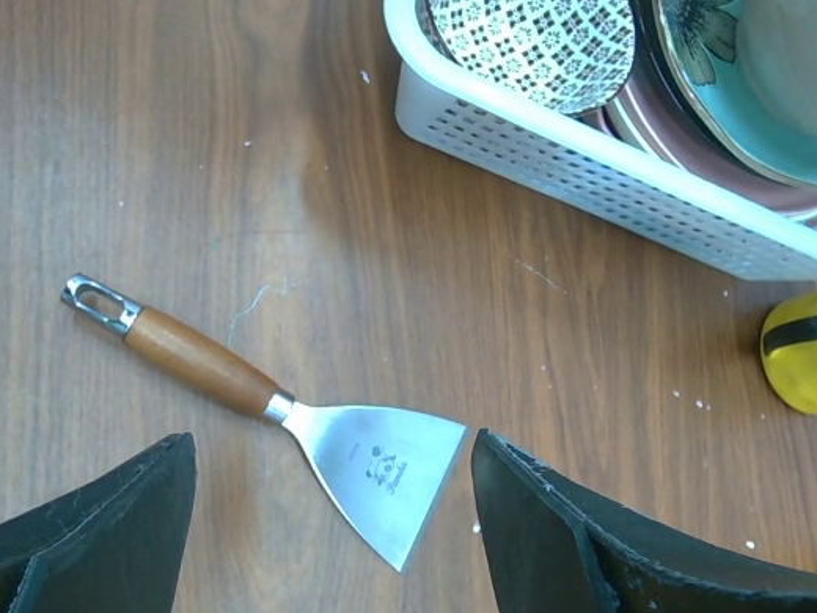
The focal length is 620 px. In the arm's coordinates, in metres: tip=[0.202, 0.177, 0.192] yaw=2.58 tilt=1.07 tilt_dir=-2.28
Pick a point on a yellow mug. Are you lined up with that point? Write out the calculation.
Yellow mug: at (794, 330)
Going straight down, the gripper lands at: (244, 465)
Error right in the picture ≈ 0.307 m
Error up in the picture ≈ 0.080 m
Picture right, in the arm's axes = (cos(yaw), sin(yaw)) = (cos(2.58), sin(2.58)) = (-0.846, 0.533)
Picture up, in the arm's axes = (-sin(yaw), cos(yaw)) = (-0.533, -0.846)
Move = error right · picture right + error up · picture up = 0.307 · (-0.846, 0.533) + 0.080 · (-0.533, -0.846) = (-0.302, 0.096) m
Goal = tip + move = (0.202, 0.177) + (-0.302, 0.096) = (-0.100, 0.273) m
Distance to move = √((-0.302)² + 0.096²) = 0.317 m
Lined up (within 0.02 m)? 0.317 ≥ 0.02, so no
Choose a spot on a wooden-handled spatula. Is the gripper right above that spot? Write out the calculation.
Wooden-handled spatula: at (382, 461)
Going straight down, the gripper lands at: (244, 465)
Error right in the picture ≈ 0.073 m
Error up in the picture ≈ 0.004 m
Picture right, in the arm's axes = (cos(yaw), sin(yaw)) = (cos(2.58), sin(2.58)) = (-0.846, 0.533)
Picture up, in the arm's axes = (-sin(yaw), cos(yaw)) = (-0.533, -0.846)
Move = error right · picture right + error up · picture up = 0.073 · (-0.846, 0.533) + 0.004 · (-0.533, -0.846) = (-0.064, 0.036) m
Goal = tip + move = (0.202, 0.177) + (-0.064, 0.036) = (0.138, 0.213) m
Distance to move = √((-0.064)² + 0.036²) = 0.073 m
Lined up (within 0.02 m)? 0.073 ≥ 0.02, so no
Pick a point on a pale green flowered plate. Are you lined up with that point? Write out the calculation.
Pale green flowered plate: at (693, 16)
Going straight down, the gripper lands at: (244, 465)
Error right in the picture ≈ 0.220 m
Error up in the picture ≈ 0.239 m
Picture right, in the arm's axes = (cos(yaw), sin(yaw)) = (cos(2.58), sin(2.58)) = (-0.846, 0.533)
Picture up, in the arm's axes = (-sin(yaw), cos(yaw)) = (-0.533, -0.846)
Move = error right · picture right + error up · picture up = 0.220 · (-0.846, 0.533) + 0.239 · (-0.533, -0.846) = (-0.314, -0.085) m
Goal = tip + move = (0.202, 0.177) + (-0.314, -0.085) = (-0.112, 0.092) m
Distance to move = √((-0.314)² + (-0.085)²) = 0.325 m
Lined up (within 0.02 m)? 0.325 ≥ 0.02, so no
